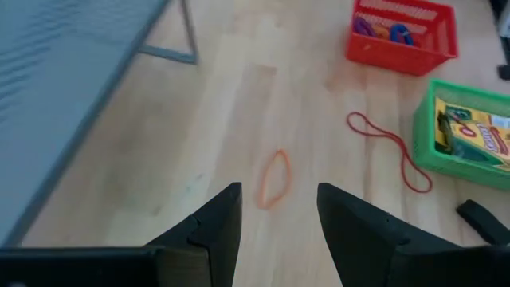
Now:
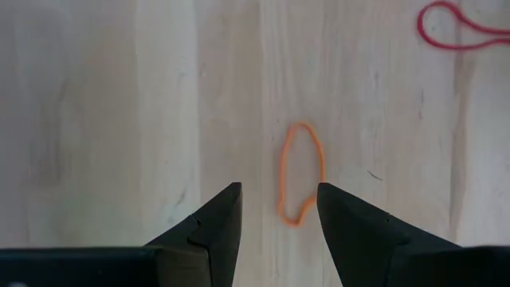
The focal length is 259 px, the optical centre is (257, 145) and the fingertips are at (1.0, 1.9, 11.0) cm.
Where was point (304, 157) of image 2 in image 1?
[279, 170]
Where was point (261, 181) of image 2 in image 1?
[251, 180]
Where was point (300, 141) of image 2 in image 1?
[277, 161]
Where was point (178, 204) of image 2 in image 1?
[197, 179]
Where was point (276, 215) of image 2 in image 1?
[255, 204]
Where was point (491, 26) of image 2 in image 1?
[382, 128]
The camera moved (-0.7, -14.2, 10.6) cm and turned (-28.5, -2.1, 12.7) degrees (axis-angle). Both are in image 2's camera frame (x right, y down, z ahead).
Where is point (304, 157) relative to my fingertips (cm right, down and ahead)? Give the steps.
In image 1: (279, 170)
Lens distortion: small
Corrected for the turn = (279, 170) rotated by (28.5, 2.1, -12.7) degrees = (281, 29)
Parallax in y = 29 - 157 = -128 px
Pixels from centre = 29 - 145 = -116 px
Depth = (focal length × move down - pixels from centre × move ahead) / parallax = (259 × (-14.2) - (-116) × 10.6) / (-128) = (-3677.8 - (-1229.6)) / (-128) = -2448.2 / (-128) = 19.1 cm
Right of the camera = (x - centre x) × depth / focal length = (304 - 257) × 19.1 / 259 = 3.5 cm
Down from the camera = (y - centre y) × depth / focal length = (157 - 145) × 19.1 / 259 = 0.9 cm
From the fingertips = (right, down, depth) - fingertips = (3.5, 0.9, 19.1) - (1.0, 1.9, 11.0) = (2.5, -1.0, 8.1) cm
Between the fingers? no
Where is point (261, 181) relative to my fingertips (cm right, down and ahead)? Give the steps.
In image 1: (251, 180)
Lens distortion: small
Corrected for the turn = (251, 180) rotated by (28.5, 2.1, -12.7) degrees = (254, 47)
Parallax in y = 47 - 181 = -134 px
Pixels from centre = 47 - 145 = -98 px
Depth = (focal length × move down - pixels from centre × move ahead) / parallax = (259 × (-14.2) - (-98) × 10.6) / (-134) = (-3677.8 - (-1038.8)) / (-134) = -2639 / (-134) = 19.7 cm
Right of the camera = (x - centre x) × depth / focal length = (261 - 257) × 19.7 / 259 = 0.3 cm
Down from the camera = (y - centre y) × depth / focal length = (181 - 145) × 19.7 / 259 = 2.7 cm
From the fingertips = (right, down, depth) - fingertips = (0.3, 2.7, 19.7) - (1.0, 1.9, 11.0) = (-0.7, 0.8, 8.7) cm
Between the fingers? no
